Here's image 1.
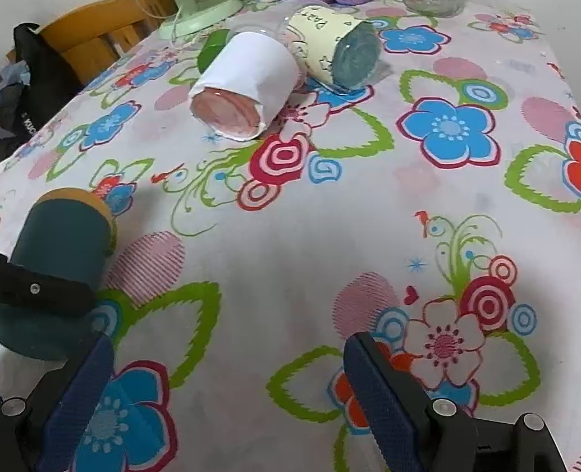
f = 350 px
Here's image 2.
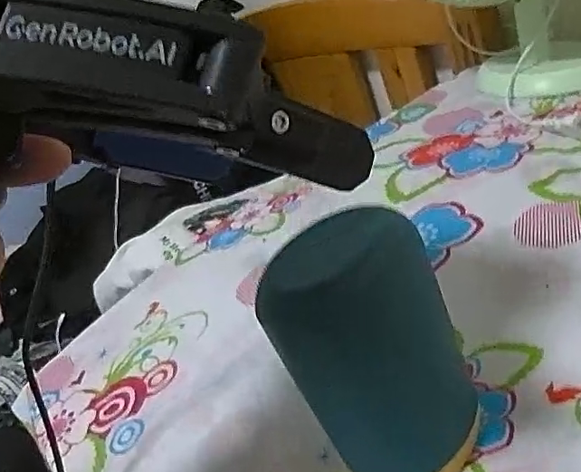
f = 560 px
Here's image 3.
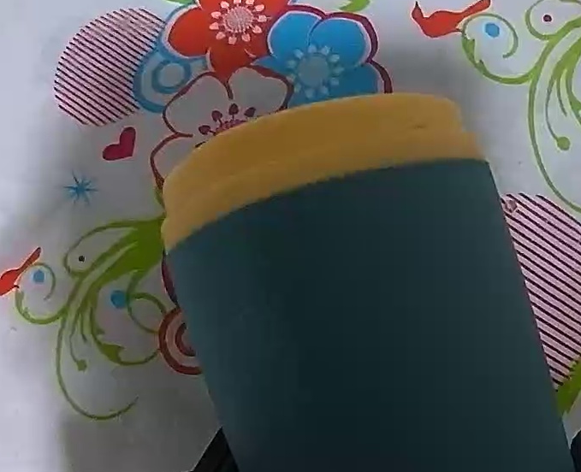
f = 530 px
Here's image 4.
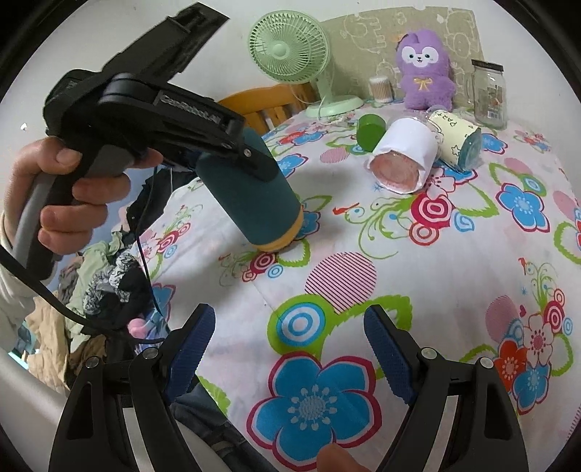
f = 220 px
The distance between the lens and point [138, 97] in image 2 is ten centimetres.
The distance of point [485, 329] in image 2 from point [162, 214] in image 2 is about eighty-five centimetres.
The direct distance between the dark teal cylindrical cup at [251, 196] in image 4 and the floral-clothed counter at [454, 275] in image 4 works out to eighteen centimetres.
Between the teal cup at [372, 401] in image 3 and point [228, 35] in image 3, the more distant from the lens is point [228, 35] in image 3.
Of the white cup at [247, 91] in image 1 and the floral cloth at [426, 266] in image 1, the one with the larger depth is the white cup.
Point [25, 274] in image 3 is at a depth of thirteen centimetres.
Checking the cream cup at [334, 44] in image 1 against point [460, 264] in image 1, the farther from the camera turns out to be the cream cup at [334, 44] in image 1.
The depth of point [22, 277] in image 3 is thirteen centimetres.
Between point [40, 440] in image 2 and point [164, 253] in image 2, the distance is thirty-five centimetres.
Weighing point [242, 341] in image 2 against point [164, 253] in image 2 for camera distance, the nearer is point [242, 341] in image 2.
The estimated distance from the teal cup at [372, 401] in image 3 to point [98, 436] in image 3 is eight centimetres.
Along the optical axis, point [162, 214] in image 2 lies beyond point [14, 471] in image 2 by thirty centimetres.
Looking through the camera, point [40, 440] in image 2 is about thirty-seven centimetres away.
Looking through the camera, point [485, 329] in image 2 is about twenty-eight centimetres away.
